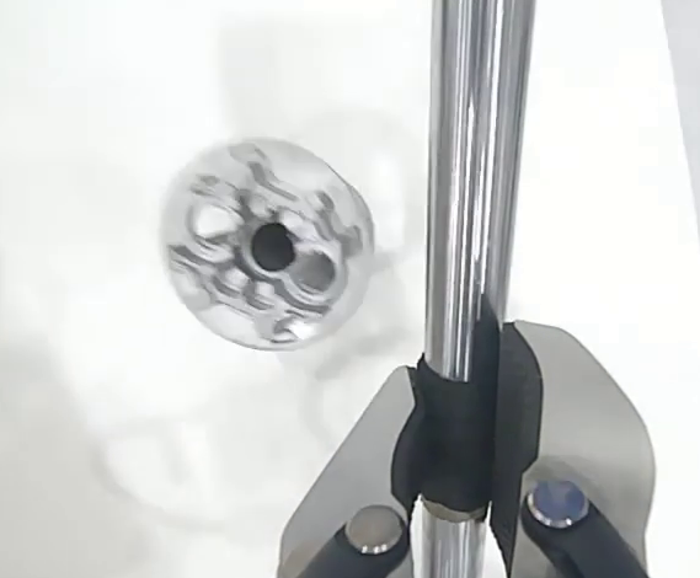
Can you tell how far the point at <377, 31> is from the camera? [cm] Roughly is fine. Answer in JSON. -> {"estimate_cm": 22}
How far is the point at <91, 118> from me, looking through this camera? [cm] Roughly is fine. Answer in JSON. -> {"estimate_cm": 24}
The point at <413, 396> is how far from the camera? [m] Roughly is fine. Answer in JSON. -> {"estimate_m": 0.12}
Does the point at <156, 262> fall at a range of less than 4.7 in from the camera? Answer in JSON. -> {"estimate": false}
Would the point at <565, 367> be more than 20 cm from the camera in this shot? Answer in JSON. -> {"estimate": false}
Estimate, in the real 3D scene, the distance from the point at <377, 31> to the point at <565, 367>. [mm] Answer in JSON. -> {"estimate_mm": 157}
